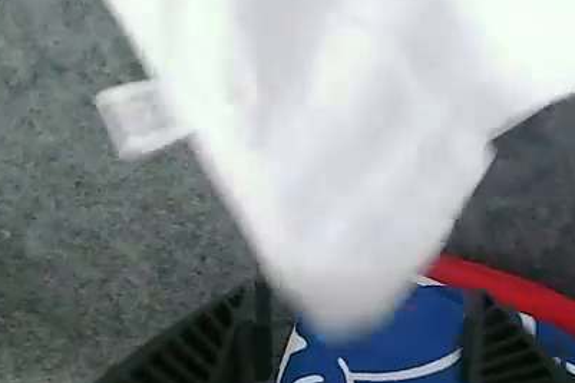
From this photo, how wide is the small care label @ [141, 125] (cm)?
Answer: 2.1 cm
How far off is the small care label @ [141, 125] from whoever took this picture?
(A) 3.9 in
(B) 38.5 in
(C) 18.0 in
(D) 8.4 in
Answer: (D) 8.4 in
